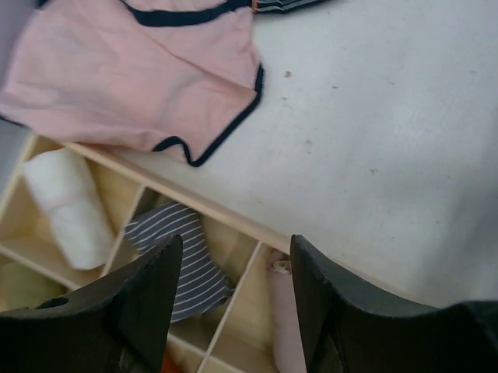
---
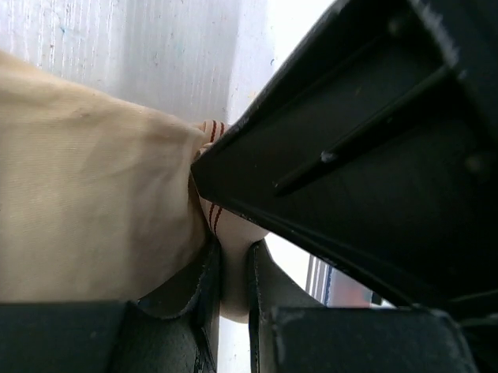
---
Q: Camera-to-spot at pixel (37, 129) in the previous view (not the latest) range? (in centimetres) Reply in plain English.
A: Somewhere near 25.1 cm.
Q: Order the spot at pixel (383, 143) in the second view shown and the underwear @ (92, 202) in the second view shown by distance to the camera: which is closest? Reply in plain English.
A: Closer: the spot at pixel (383, 143) in the second view shown
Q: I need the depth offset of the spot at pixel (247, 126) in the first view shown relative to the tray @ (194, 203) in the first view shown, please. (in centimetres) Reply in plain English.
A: My estimate is 4.5 cm.
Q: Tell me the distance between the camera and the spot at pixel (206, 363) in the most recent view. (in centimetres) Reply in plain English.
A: 7.7 cm or so.
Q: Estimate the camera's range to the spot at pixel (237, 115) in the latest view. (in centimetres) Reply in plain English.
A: That's 16.5 cm.
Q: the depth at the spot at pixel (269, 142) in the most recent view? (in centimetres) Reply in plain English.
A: 8.4 cm from the camera.
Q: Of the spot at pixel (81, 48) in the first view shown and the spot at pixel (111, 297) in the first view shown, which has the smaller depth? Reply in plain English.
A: The spot at pixel (111, 297) in the first view shown is the nearer one.
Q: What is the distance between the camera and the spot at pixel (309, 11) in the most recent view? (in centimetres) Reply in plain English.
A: It's 23.1 cm away.
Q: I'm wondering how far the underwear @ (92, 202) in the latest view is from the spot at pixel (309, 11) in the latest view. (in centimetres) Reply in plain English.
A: I get 21.3 cm.
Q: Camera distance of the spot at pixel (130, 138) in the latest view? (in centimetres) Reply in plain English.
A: I'd estimate 10.9 cm.
